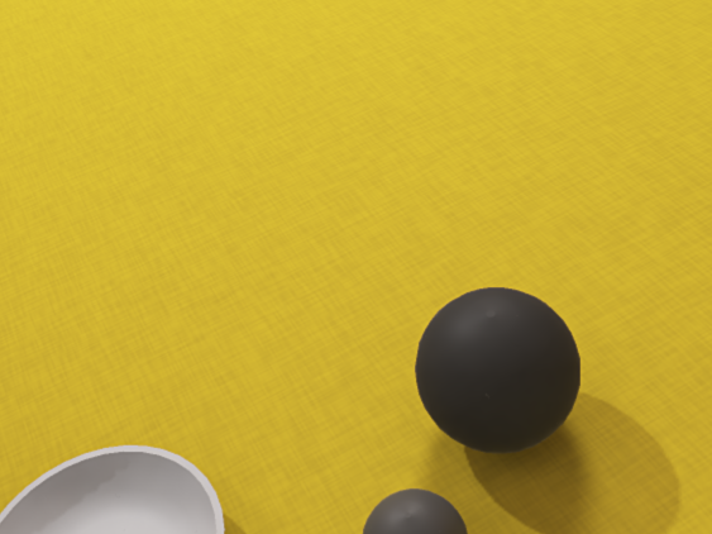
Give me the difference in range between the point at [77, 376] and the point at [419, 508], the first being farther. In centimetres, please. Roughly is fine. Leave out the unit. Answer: 13
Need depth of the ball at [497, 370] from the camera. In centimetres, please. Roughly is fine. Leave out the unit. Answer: 37
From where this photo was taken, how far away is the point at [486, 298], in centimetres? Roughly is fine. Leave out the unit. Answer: 39
